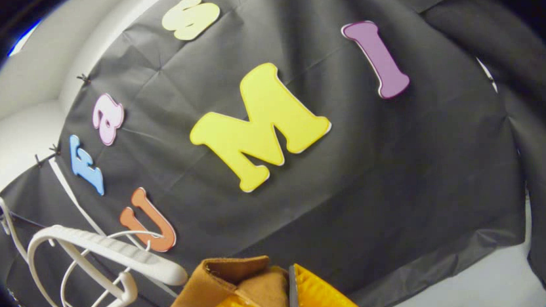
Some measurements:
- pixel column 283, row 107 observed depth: 56 cm
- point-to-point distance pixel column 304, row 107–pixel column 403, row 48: 42 cm
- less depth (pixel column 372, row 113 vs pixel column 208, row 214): pixel column 372, row 113
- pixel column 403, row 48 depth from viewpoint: 50 cm
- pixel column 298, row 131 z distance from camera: 57 cm
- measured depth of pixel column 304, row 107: 56 cm
